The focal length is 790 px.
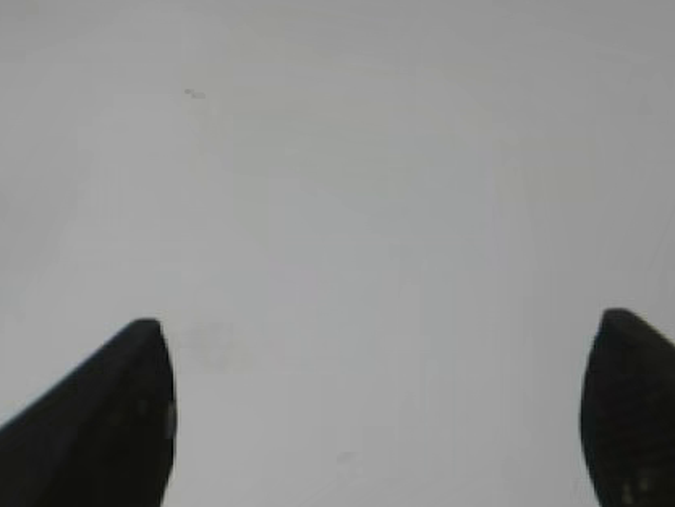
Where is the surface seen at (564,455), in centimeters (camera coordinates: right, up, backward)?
(9.3, -8.3, -32.7)

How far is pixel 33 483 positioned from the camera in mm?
78

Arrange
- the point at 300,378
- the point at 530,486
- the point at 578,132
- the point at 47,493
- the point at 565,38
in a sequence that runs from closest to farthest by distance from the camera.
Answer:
the point at 47,493 → the point at 530,486 → the point at 300,378 → the point at 578,132 → the point at 565,38

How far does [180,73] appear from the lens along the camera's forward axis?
459 millimetres

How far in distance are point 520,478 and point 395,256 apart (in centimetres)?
11.8

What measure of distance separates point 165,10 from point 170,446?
41.8 cm

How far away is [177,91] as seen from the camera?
45.1 centimetres

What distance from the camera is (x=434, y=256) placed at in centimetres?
38.4

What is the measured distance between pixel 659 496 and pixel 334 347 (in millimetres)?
265

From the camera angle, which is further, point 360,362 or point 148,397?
point 360,362

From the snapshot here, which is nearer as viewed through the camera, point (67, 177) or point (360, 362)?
point (360, 362)

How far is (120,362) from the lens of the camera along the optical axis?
0.103 m

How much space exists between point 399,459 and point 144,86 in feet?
0.838

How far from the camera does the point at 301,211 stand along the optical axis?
1.318 feet

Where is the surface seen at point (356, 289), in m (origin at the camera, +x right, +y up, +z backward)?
(0.009, -0.017, -0.374)

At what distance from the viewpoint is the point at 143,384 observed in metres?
0.106

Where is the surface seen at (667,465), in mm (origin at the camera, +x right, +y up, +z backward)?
(39, -25, -94)

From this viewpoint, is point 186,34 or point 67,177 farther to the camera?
point 186,34

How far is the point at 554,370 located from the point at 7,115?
314 millimetres

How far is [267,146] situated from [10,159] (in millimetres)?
131

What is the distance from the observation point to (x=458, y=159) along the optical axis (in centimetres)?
42.0

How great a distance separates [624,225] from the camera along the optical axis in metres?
0.394

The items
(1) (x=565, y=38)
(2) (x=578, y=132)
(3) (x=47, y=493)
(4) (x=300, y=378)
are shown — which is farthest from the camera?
(1) (x=565, y=38)
